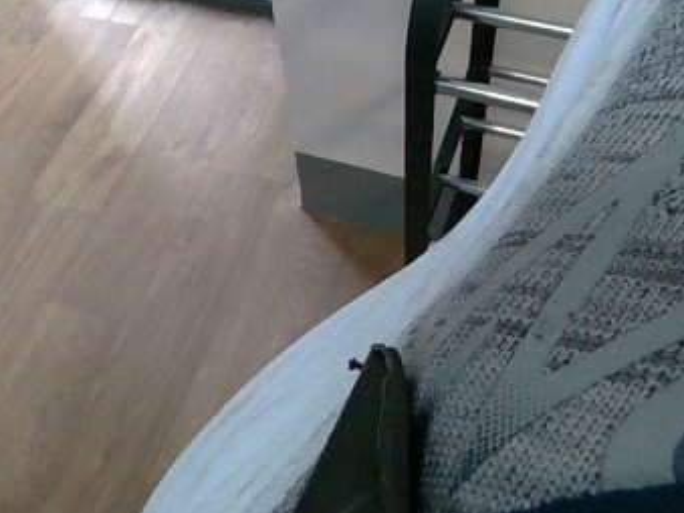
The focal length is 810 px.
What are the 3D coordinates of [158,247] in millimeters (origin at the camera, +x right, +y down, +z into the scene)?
(-210, -11, 922)

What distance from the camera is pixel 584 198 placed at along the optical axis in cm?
9.6

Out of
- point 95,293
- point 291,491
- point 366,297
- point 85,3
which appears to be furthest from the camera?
point 85,3

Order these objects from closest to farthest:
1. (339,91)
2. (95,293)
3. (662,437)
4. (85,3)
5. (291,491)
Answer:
1. (662,437)
2. (291,491)
3. (339,91)
4. (95,293)
5. (85,3)

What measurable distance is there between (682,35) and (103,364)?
2.640 ft

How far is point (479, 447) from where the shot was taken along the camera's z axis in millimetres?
76

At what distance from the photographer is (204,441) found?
0.127m

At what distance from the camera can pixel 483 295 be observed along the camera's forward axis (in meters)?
0.095

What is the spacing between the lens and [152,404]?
816 mm

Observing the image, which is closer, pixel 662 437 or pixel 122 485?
pixel 662 437

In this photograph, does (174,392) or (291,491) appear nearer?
(291,491)

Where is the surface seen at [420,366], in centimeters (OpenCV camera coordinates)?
(0.9, 1.2, 9.2)

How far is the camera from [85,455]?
792 millimetres

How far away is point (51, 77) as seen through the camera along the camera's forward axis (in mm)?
1089

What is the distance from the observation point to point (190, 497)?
120 millimetres

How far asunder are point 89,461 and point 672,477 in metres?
0.793

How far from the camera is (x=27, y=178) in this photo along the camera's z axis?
99.4cm

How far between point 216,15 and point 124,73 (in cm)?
16.1

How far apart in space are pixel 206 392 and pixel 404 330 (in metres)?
0.733

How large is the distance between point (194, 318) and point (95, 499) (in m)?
0.204

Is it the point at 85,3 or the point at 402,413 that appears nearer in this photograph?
the point at 402,413

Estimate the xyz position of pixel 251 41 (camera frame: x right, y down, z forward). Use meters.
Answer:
(-0.126, -0.298, 1.098)

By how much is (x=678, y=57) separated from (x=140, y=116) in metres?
0.991
